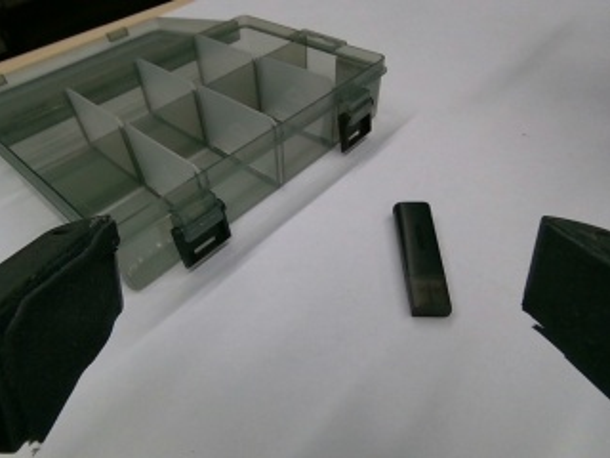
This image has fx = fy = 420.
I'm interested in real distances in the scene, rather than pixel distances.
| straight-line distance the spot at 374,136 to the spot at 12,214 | 0.219 m |
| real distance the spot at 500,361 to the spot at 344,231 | 0.089 m |
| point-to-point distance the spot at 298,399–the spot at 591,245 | 0.113 m |
